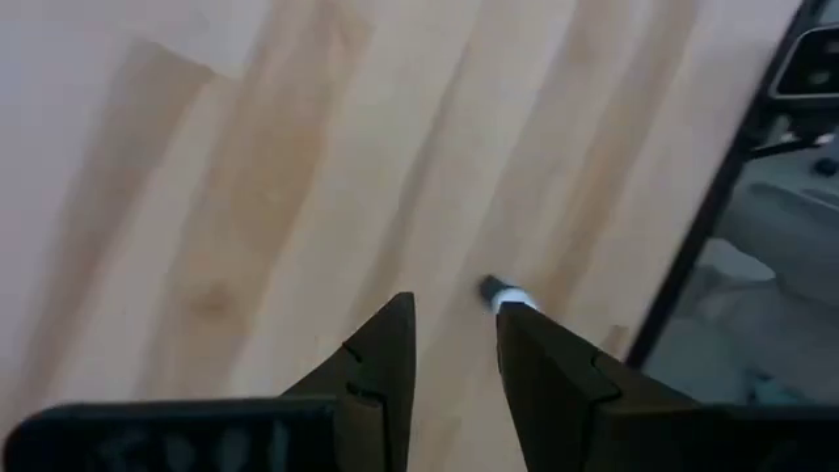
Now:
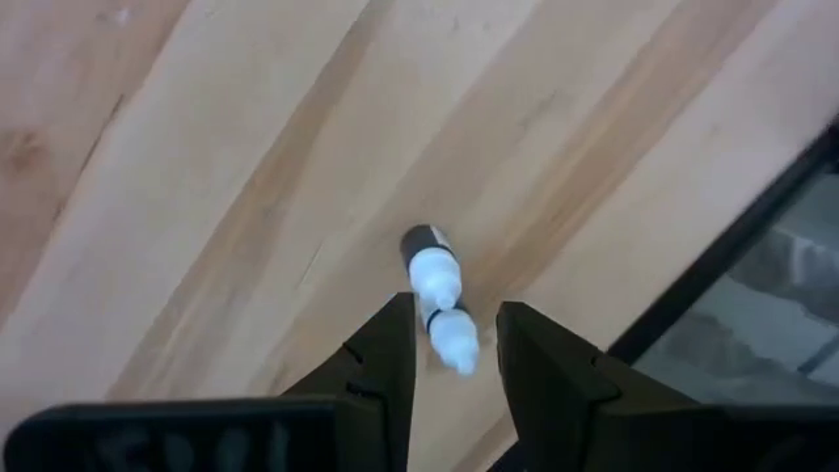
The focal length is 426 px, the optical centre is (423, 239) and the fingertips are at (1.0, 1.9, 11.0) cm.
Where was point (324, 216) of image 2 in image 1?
[422, 288]
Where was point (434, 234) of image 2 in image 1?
[498, 279]
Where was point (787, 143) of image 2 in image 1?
[715, 151]
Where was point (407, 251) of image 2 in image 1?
[485, 296]
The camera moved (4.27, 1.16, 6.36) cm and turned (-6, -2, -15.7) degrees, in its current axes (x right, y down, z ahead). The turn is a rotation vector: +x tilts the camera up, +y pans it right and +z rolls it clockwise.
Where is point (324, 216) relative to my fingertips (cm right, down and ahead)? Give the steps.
Match in image 1: (422, 288)
Lens distortion: small
Corrected for the turn = (422, 288) rotated by (6, 2, 15.7) degrees = (430, 244)
Disparity in x = 430 - 324 = 106 px
Pixels from centre = 430 - 423 = 7 px
Depth = (focal length · move right - pixels from centre · move ahead) / disparity = (426 · 4.27 - 7 · 6.36) / 106 = (1819.02 - 44.52) / 106 = 1774.5 / 106 = 16.7 cm
Right of the camera = (x - centre x) · depth / focal length = (324 - 423) · 16.7 / 426 = -3.9 cm
Down from the camera = (y - centre y) · depth / focal length = (216 - 239) · 16.7 / 426 = -0.9 cm
From the fingertips = (right, down, depth) - fingertips = (-3.9, -0.9, 16.7) - (1.0, 1.9, 11.0) = (-4.9, -2.8, 5.7) cm
If I closed now, would that point be between the fingertips? no
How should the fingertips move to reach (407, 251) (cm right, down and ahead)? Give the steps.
Match in image 1: (485, 296)
Lens distortion: small
Corrected for the turn = (485, 296) rotated by (6, 2, 15.7) degrees = (488, 268)
Disparity in x = 488 - 407 = 81 px
Pixels from centre = 488 - 423 = 65 px
Depth = (focal length · move right - pixels from centre · move ahead) / disparity = (426 · 4.27 - 65 · 6.36) / 81 = (1819.02 - 413.4) / 81 = 1405.62 / 81 = 17.4 cm
Right of the camera = (x - centre x) · depth / focal length = (407 - 423) · 17.4 / 426 = -0.7 cm
Down from the camera = (y - centre y) · depth / focal length = (251 - 239) · 17.4 / 426 = 0.5 cm
From the fingertips = (right, down, depth) - fingertips = (-0.7, 0.5, 17.4) - (1.0, 1.9, 11.0) = (-1.7, -1.4, 6.4) cm
If I closed now, would that point be between the fingertips? no
